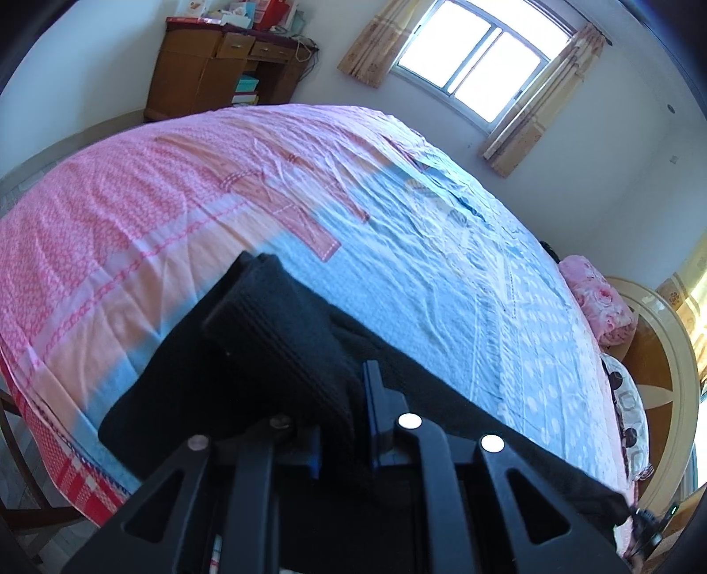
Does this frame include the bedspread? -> Yes
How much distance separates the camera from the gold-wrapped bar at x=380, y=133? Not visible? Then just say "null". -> null
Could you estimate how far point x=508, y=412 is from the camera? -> 27.1 centimeters
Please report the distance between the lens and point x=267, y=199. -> 25.1 centimeters
